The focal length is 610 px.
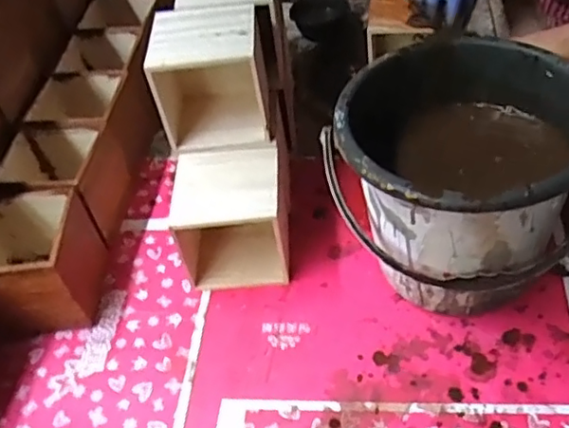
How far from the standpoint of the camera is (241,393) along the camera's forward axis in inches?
26.94

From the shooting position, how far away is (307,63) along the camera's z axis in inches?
43.07

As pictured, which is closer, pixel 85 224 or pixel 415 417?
pixel 415 417

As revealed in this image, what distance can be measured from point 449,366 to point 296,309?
7.80 inches

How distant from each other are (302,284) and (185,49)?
0.311 metres

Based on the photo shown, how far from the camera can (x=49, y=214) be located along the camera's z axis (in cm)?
78.4

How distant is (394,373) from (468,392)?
0.276ft

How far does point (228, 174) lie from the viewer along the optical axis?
75.8 cm

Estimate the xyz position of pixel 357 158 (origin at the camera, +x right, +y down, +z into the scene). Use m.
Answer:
(0.070, -0.052, 0.578)

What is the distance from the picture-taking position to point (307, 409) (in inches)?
25.93

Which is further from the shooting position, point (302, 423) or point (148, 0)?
point (148, 0)

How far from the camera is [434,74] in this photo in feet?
2.219

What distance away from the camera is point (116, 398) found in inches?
27.60

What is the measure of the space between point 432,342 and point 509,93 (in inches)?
11.70

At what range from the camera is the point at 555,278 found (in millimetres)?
714

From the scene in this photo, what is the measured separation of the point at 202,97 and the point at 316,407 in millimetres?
450

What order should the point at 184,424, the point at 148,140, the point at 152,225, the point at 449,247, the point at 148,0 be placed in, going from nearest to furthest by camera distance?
the point at 449,247 < the point at 184,424 < the point at 152,225 < the point at 148,140 < the point at 148,0

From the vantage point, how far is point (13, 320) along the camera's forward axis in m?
0.755

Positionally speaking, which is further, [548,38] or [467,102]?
[548,38]

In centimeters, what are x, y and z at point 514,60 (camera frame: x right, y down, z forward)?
(25.2, -16.8, 65.3)

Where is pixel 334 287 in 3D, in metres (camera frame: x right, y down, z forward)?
(0.064, 0.093, 0.765)

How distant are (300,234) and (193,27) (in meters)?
0.293

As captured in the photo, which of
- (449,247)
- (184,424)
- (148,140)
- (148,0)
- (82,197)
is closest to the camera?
(449,247)
